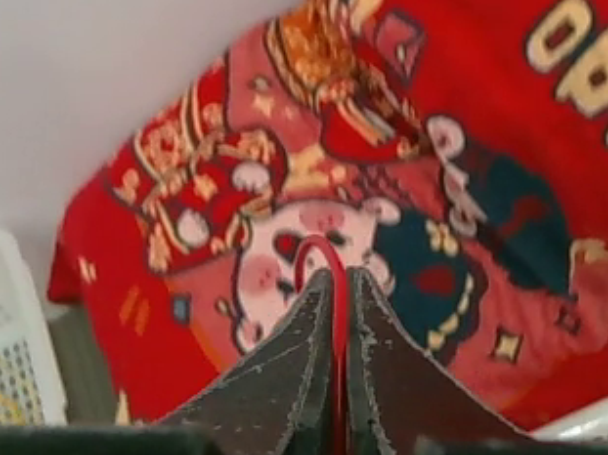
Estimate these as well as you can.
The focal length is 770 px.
Which is at a greater distance from the camera, the spot at pixel column 282, row 350 or the spot at pixel column 47, row 366?
[1] the spot at pixel column 282, row 350 [2] the spot at pixel column 47, row 366
[2] the spot at pixel column 47, row 366
What's the depth to the spot at pixel column 161, row 57?
[1] 62.8 centimeters [2] 92.8 centimeters
[1] 62.8 centimeters
How far is the spot at pixel column 85, row 454 from where the picture was taken?
[1] 2.1 centimeters [2] 1.3 centimeters [3] 3.5 centimeters [4] 0.8 centimeters
[3] 3.5 centimeters
Ranking the spot at pixel column 327, row 254 and the spot at pixel column 321, row 305 by distance from the camera, which comes out farther?
[1] the spot at pixel column 327, row 254 [2] the spot at pixel column 321, row 305
[1] the spot at pixel column 327, row 254
Depth estimate for the spot at pixel column 601, row 375, please.
[1] 23.5 centimeters [2] 51.3 centimeters
[2] 51.3 centimeters
